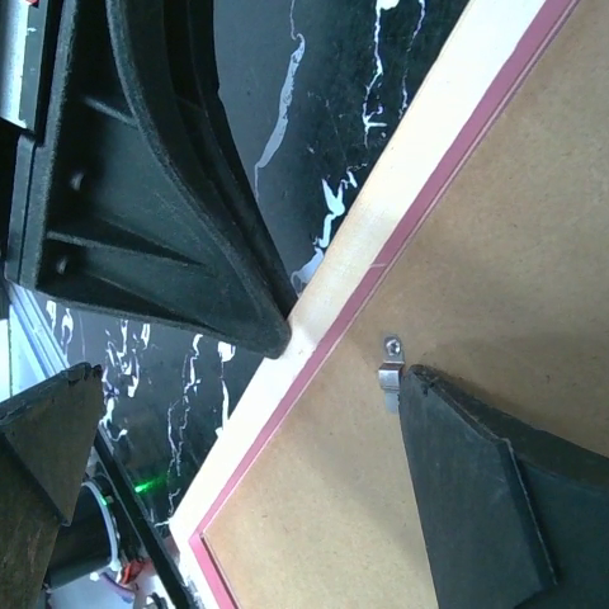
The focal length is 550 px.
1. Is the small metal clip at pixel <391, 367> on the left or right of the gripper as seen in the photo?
right
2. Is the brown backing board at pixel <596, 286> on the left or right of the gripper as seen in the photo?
right
